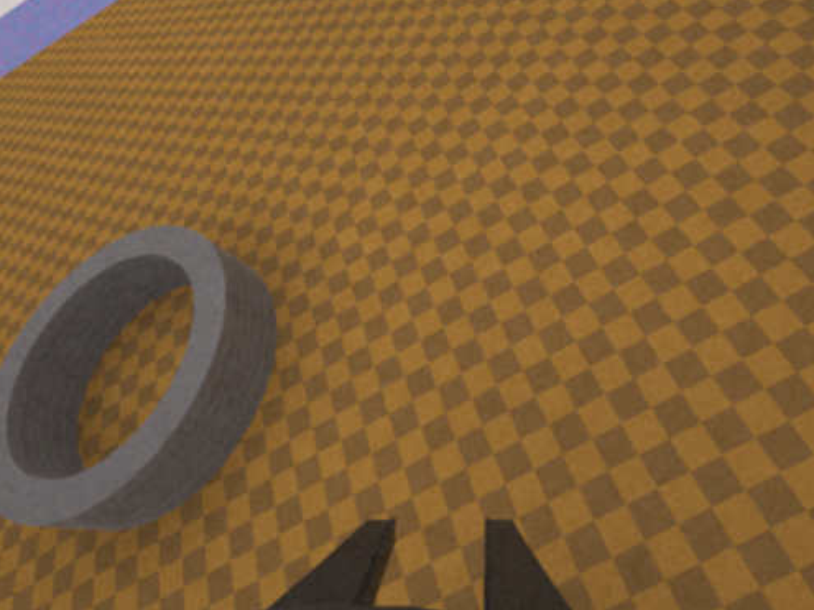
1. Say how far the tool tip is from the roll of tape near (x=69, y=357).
17.3 centimeters
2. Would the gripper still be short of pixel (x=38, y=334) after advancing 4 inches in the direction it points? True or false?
false
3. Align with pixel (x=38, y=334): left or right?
left
